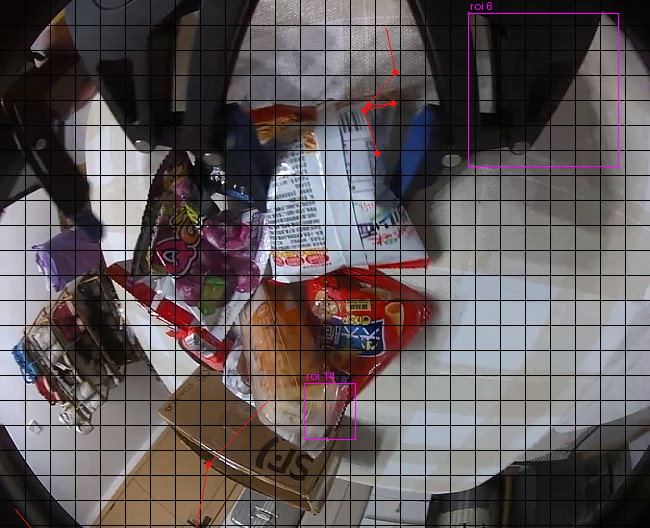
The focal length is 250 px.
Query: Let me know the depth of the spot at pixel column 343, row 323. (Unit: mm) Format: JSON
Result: {"estimate_mm": 161}
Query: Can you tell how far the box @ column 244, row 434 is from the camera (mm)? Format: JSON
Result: {"estimate_mm": 244}
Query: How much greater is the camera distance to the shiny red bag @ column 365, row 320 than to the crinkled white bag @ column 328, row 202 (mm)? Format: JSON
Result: {"estimate_mm": 50}
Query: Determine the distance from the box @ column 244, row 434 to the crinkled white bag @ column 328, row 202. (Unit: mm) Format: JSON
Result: {"estimate_mm": 287}
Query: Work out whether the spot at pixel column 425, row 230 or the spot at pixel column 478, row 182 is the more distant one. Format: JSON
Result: {"estimate": "spot at pixel column 425, row 230"}
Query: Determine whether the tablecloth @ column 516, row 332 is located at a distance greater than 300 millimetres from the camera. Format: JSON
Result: {"estimate": false}
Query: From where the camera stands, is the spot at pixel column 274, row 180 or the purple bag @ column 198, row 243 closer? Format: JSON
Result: {"estimate": "spot at pixel column 274, row 180"}
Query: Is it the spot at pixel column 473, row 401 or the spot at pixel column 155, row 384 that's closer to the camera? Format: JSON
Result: {"estimate": "spot at pixel column 473, row 401"}
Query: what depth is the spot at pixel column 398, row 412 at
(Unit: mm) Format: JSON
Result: {"estimate_mm": 266}
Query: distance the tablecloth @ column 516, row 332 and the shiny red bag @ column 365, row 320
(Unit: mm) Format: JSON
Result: {"estimate_mm": 145}
